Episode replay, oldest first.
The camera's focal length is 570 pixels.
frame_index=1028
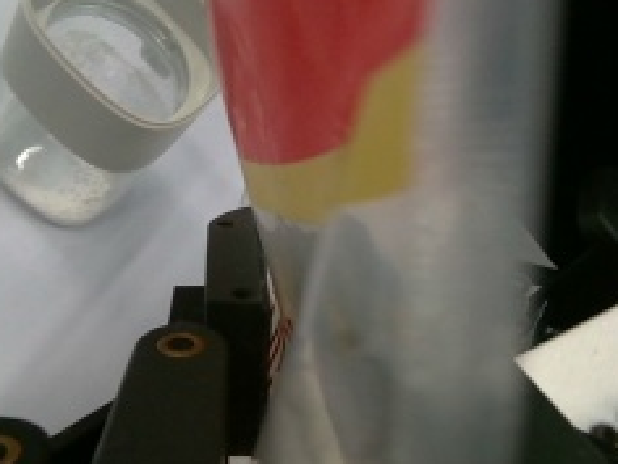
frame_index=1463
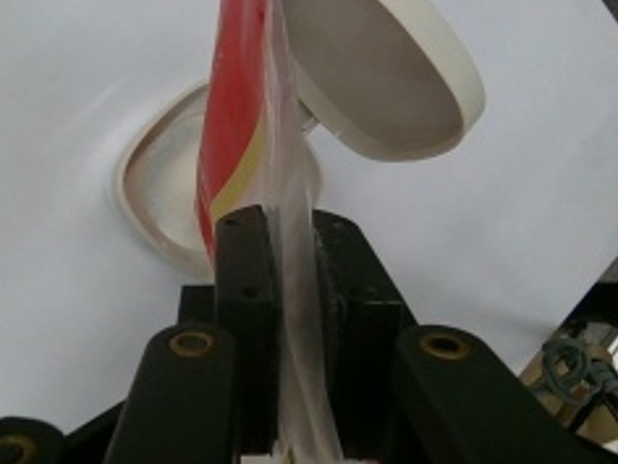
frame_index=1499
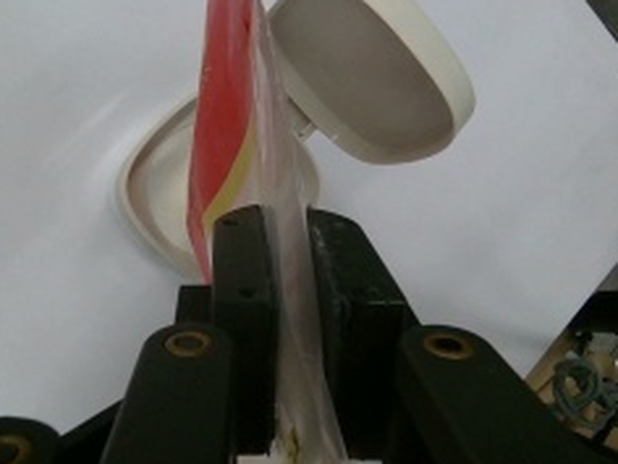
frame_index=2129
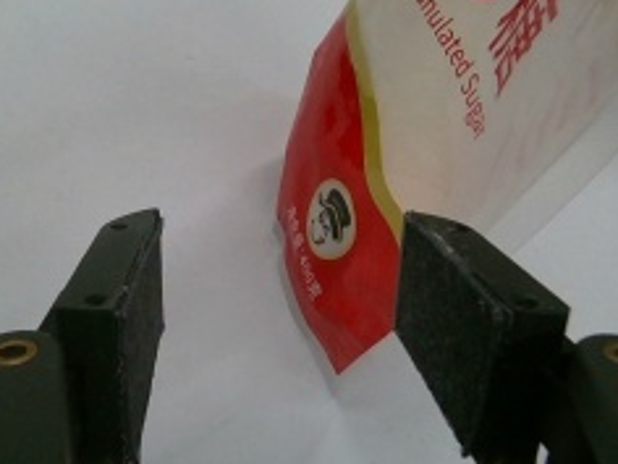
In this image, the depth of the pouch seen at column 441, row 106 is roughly 14.2 cm.
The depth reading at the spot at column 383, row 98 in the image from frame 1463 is 20.3 cm.
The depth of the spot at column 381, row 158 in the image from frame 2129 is 15.1 cm.
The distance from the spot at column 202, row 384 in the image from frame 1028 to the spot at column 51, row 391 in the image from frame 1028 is 20.5 cm.
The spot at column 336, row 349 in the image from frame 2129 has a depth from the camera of 17.2 cm.
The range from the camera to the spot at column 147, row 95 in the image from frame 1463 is 30.7 cm.
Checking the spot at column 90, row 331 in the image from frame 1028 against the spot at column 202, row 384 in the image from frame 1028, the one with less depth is the spot at column 202, row 384 in the image from frame 1028.
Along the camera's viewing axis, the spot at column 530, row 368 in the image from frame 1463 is 44.0 cm out.
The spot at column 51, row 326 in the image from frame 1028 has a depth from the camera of 24.4 cm.
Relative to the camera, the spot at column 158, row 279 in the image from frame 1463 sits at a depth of 31.5 cm.
